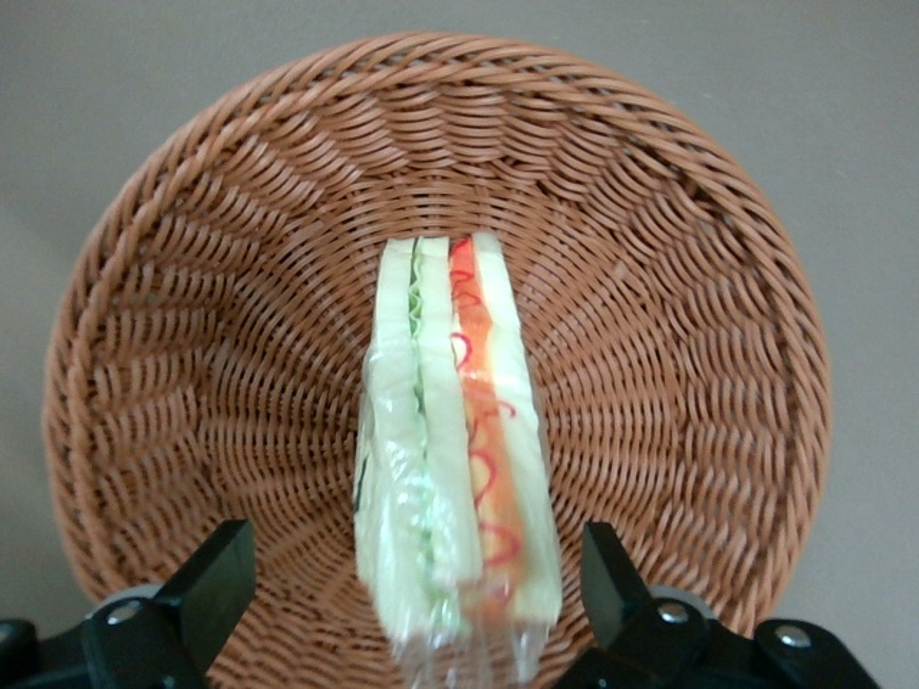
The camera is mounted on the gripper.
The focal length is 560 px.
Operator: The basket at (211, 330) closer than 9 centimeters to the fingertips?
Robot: no
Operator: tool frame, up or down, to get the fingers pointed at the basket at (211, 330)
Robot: up
